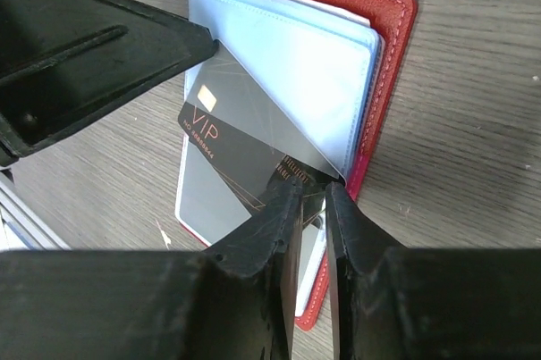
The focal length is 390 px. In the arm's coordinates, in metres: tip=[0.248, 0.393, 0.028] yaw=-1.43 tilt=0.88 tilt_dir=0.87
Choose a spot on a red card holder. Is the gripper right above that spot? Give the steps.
Red card holder: at (383, 3)
Spot straight below the gripper: (334, 180)
Offset right in the image ≈ 0.021 m
Offset up in the image ≈ 0.069 m
Image right, in the arm's axes = (cos(yaw), sin(yaw)) = (cos(-1.43), sin(-1.43)) = (0.140, -0.990)
Image up, in the arm's axes = (-sin(yaw), cos(yaw)) = (0.990, 0.140)
Move = offset right × image right + offset up × image up = 0.021 × (0.140, -0.990) + 0.069 × (0.990, 0.140) = (0.071, -0.011) m
Target = tip + move = (0.248, 0.393) + (0.071, -0.011) = (0.319, 0.382) m
Length of the move = √(0.071² + (-0.011)²) = 0.072 m
Lined up (within 0.02 m)? 0.072 ≥ 0.02, so no
